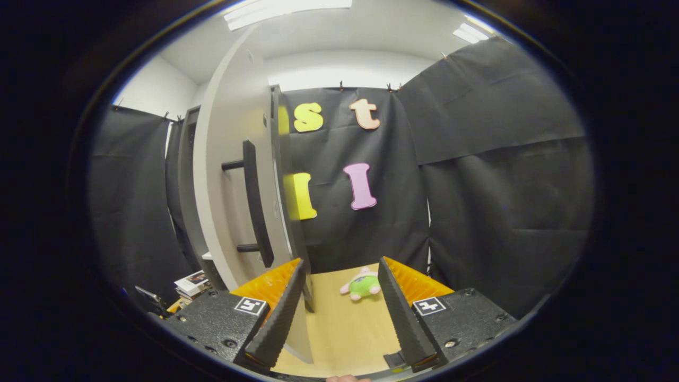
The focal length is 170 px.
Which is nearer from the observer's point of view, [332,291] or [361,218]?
[332,291]

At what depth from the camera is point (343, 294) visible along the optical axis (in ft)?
2.088

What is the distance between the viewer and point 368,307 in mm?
519

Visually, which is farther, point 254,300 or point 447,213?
point 447,213

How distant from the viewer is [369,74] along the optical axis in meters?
1.020

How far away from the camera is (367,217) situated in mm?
1005

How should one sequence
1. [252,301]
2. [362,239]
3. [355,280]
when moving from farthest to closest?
[362,239] > [355,280] > [252,301]

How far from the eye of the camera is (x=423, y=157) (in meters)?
0.931

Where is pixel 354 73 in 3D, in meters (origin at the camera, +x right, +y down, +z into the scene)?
(0.105, -1.094, 1.019)

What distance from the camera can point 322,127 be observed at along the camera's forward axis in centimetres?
100.5

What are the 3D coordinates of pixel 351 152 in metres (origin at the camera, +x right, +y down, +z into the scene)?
(0.069, -0.301, 1.017)

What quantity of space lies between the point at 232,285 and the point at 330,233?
2.859 feet

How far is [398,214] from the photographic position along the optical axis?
3.305 ft

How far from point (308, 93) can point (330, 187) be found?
0.793 meters

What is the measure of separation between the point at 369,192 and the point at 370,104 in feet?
2.293

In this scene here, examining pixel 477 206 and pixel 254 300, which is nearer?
pixel 254 300

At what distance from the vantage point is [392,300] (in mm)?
89

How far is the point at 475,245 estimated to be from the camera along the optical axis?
63.7cm

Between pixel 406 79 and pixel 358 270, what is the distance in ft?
5.234

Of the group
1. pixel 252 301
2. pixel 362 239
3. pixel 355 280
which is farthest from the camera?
pixel 362 239

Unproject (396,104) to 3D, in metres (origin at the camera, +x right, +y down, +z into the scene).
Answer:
(0.392, -0.721, 0.996)

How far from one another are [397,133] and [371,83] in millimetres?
543

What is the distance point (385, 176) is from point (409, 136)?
0.354m
